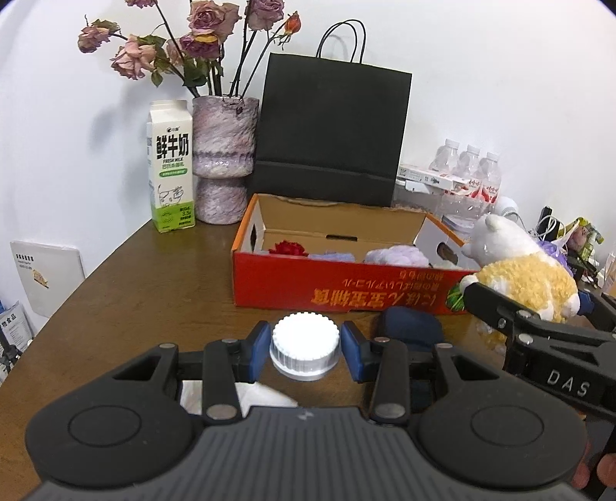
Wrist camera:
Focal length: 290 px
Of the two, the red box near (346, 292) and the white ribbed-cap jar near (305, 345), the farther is the red box.
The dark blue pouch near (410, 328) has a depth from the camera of 27 centimeters.
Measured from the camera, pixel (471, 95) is 51 centimeters away.
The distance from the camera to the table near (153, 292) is 32 centimeters.
